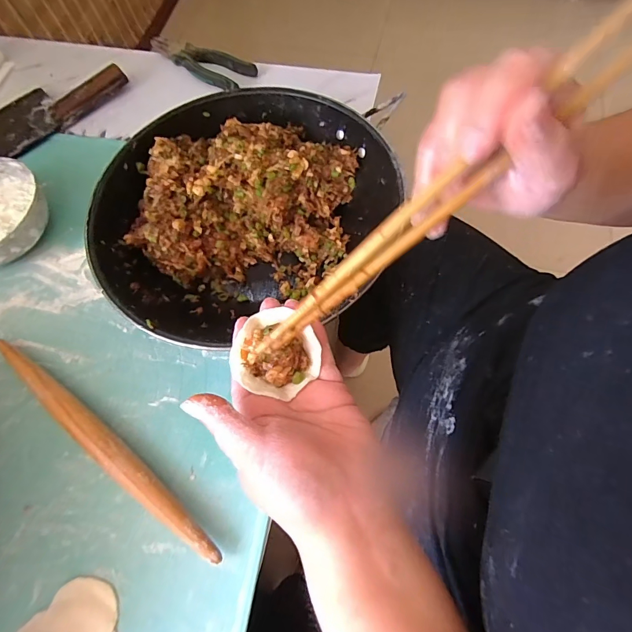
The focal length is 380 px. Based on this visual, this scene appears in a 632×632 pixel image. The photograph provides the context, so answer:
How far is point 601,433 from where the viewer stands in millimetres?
171

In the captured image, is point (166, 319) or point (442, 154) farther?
point (166, 319)

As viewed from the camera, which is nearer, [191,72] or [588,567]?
[588,567]

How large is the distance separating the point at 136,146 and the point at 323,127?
21.3 centimetres

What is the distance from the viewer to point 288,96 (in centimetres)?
43.6

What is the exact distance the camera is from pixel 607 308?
19.4cm

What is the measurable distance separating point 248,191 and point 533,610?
39.7cm

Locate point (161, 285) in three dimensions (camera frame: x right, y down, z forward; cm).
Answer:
(-16.8, -3.4, 41.6)

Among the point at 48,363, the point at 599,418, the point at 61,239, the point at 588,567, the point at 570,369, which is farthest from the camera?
the point at 61,239

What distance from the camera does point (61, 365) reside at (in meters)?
0.419

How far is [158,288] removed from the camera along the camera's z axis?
0.411m

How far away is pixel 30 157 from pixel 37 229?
152 millimetres

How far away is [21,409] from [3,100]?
50.1 cm

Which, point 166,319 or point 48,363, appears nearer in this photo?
point 166,319

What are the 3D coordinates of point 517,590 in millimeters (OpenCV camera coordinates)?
(88, 120, 171)

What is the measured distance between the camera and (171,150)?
41.4 cm

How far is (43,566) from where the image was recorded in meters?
0.351

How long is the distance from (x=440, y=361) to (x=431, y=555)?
6.08 inches

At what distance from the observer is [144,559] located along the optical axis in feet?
1.137

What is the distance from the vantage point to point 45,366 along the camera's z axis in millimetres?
420

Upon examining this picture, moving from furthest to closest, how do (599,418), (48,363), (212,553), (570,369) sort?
(48,363), (212,553), (570,369), (599,418)

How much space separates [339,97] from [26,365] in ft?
1.823

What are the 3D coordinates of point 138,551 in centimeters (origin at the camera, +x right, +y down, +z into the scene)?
(-15.8, 20.9, 34.9)
